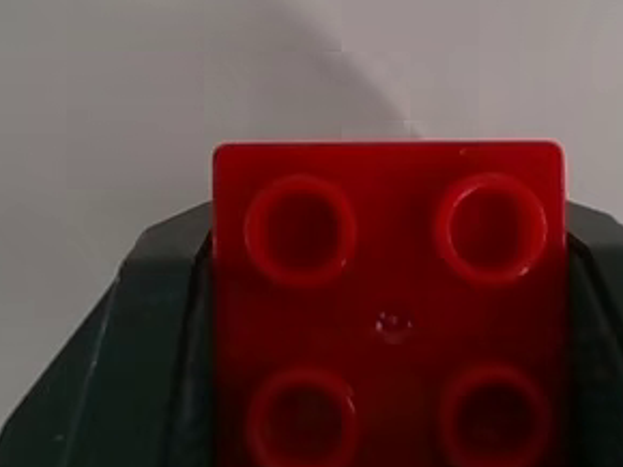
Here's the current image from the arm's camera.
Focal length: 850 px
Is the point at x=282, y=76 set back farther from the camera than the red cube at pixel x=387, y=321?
yes
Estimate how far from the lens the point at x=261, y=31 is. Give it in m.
I'd estimate 0.136 m.
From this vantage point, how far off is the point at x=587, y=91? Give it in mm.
134 mm, roughly.
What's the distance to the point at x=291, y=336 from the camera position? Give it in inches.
3.0 in.
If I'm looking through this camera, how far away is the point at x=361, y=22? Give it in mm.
Approximately 135 mm.
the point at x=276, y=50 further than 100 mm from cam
yes
